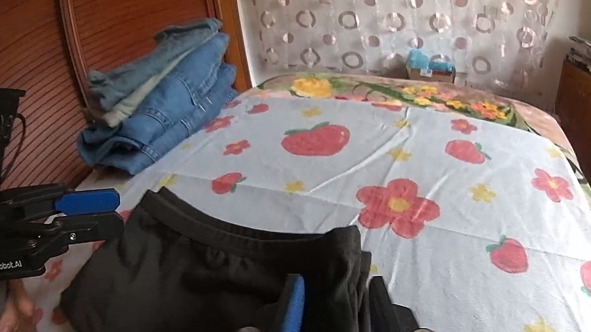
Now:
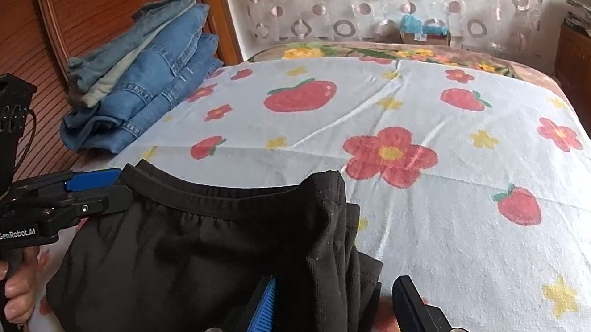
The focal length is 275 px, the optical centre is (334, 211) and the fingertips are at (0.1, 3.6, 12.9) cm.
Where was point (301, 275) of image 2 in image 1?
[321, 314]
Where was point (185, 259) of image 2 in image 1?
[212, 292]
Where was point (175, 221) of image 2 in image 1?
[200, 254]
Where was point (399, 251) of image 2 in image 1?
[403, 296]
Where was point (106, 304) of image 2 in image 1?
[126, 322]
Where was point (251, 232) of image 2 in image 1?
[275, 273]
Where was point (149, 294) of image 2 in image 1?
[171, 320]
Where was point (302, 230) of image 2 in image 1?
[324, 277]
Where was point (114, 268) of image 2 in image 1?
[135, 289]
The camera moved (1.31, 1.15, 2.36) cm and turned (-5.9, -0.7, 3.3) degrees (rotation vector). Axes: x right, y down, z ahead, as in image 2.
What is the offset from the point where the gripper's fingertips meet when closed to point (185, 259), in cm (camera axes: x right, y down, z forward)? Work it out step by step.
Same point in image 1: (212, 292)
Lens distortion: too large to triangulate
Estimated depth ≈ 13.7 cm
Right of the camera ≈ -8.4 cm
Down from the camera ≈ 2.7 cm
From the fingertips = (right, down, depth) − fingertips = (-8.4, 2.7, 13.7) − (0.1, 3.6, 12.9) = (-8.5, -0.9, 0.8) cm
Would the fingertips close on that exact spot? no
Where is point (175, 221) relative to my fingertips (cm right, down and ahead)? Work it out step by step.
Same point in image 1: (200, 254)
Lens distortion: too large to triangulate
Estimated depth ≈ 14.7 cm
Right of the camera ≈ -9.6 cm
Down from the camera ≈ 0.6 cm
From the fingertips = (right, down, depth) − fingertips = (-9.6, 0.6, 14.7) − (0.1, 3.6, 12.9) = (-9.7, -3.0, 1.8) cm
Would the fingertips close on that exact spot? no
